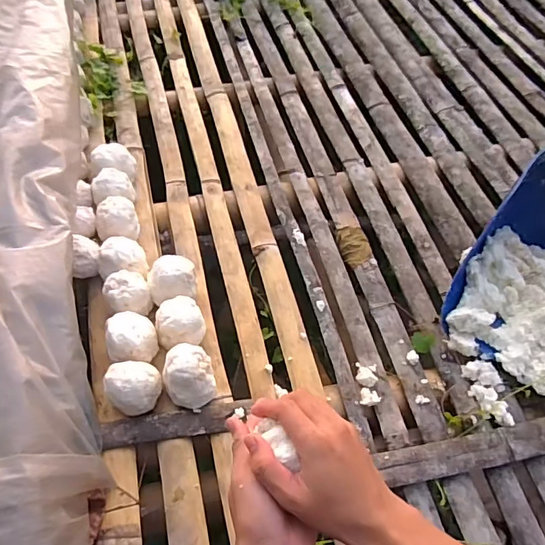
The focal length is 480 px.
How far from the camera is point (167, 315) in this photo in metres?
0.64

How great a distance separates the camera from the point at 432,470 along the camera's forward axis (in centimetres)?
58.3

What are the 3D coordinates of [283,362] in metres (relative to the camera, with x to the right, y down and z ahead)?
(0.016, 0.132, 0.685)

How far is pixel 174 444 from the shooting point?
59.5cm

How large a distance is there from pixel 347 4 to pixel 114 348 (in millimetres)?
1115

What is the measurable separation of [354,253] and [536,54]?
0.75 metres

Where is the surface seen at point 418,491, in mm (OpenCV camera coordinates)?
(182, 275, 582)

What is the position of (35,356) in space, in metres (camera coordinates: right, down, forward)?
(-0.282, 0.100, 0.548)

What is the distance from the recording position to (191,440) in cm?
60.2

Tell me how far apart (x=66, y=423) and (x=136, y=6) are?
116.6 centimetres

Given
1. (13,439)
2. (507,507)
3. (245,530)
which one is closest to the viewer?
(245,530)

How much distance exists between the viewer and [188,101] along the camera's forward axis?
3.498 feet

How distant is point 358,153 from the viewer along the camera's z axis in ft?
3.13

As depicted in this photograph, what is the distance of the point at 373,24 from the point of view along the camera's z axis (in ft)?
4.12

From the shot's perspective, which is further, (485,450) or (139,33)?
(139,33)

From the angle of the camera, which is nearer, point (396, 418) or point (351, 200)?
point (396, 418)

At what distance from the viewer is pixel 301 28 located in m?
1.24

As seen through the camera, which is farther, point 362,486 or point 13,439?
point 13,439

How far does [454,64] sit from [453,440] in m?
0.87

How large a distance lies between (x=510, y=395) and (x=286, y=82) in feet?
2.62

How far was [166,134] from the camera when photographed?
3.256ft

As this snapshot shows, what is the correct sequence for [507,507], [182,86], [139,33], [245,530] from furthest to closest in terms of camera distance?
1. [139,33]
2. [182,86]
3. [507,507]
4. [245,530]

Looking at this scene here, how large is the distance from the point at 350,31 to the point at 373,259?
72.0cm
